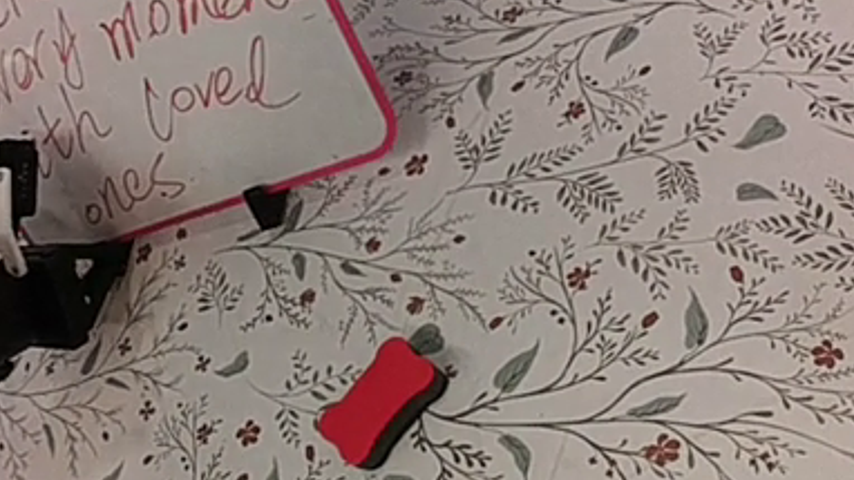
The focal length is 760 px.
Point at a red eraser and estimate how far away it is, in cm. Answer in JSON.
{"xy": [399, 387], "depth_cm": 39.0}
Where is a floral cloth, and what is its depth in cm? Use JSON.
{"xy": [750, 204], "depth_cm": 38.0}
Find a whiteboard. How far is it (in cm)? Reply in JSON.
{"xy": [130, 7], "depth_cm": 45.2}
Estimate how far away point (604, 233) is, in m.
0.410
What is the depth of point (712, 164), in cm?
40.2
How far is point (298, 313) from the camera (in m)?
0.472
